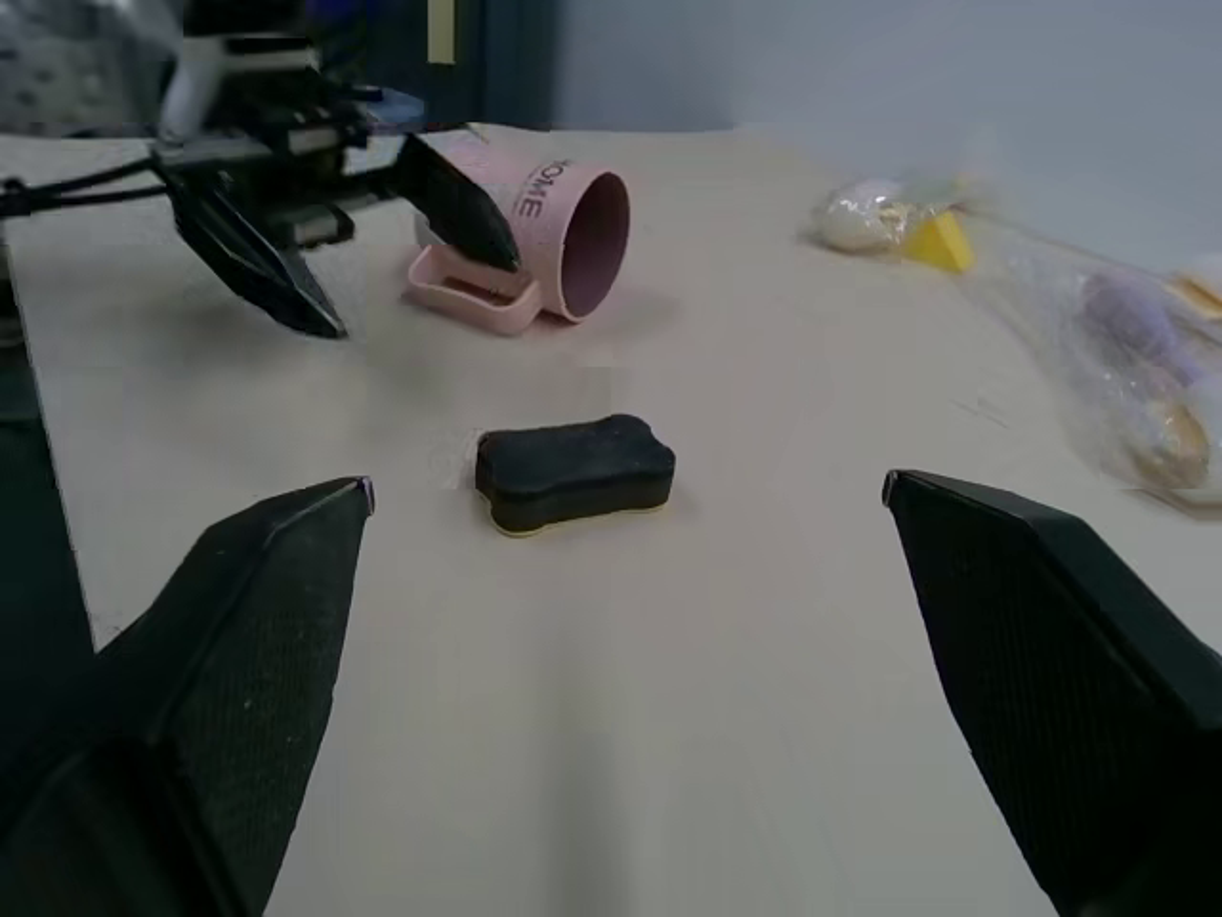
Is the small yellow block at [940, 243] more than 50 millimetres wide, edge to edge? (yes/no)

no

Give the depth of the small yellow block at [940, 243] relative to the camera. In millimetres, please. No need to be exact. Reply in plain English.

The small yellow block at [940, 243] sits 558 millimetres from the camera.

